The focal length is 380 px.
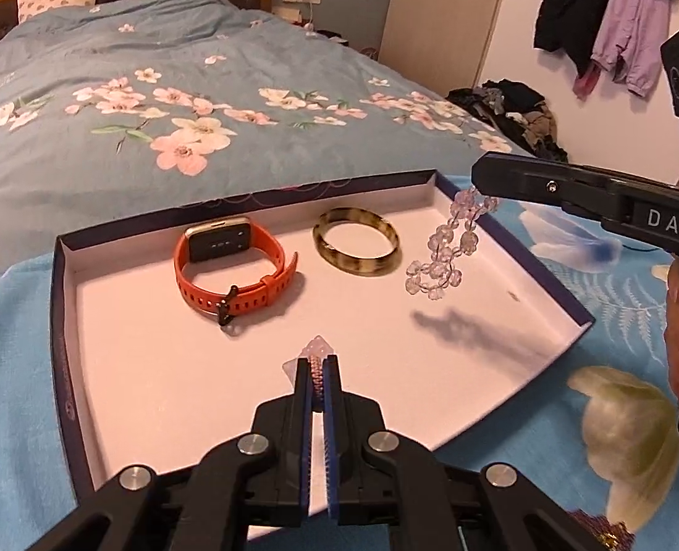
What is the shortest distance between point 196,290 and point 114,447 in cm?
9.2

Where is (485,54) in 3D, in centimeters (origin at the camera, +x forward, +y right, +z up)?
(166.9, 79.5, 116.4)

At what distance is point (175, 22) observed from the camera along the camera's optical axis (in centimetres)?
118.7

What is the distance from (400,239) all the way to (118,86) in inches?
24.41

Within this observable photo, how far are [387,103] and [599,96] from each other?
1.153 m

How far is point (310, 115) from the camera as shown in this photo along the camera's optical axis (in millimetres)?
667

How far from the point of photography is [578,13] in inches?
40.13

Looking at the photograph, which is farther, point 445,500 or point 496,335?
point 496,335

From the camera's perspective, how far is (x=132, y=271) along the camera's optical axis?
209 mm

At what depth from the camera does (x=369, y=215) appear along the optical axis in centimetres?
28.3

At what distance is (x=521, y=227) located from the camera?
336 mm

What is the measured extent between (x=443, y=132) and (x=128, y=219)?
67.9 centimetres

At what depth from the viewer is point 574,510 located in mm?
148

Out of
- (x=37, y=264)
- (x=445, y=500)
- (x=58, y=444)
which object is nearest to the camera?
(x=445, y=500)

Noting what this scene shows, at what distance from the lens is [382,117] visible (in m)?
0.721

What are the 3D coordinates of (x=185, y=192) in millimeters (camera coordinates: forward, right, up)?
(385, -168, 91)

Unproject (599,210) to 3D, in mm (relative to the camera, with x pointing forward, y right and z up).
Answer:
(117, 98, 24)

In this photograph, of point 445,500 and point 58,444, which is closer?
point 445,500

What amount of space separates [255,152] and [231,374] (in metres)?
0.360

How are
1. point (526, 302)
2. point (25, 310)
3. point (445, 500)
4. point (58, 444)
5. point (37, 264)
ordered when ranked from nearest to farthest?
1. point (445, 500)
2. point (58, 444)
3. point (25, 310)
4. point (37, 264)
5. point (526, 302)

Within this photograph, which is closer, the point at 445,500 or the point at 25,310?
the point at 445,500

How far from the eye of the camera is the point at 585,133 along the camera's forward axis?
134.2 cm

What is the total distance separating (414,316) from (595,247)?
25.6 cm
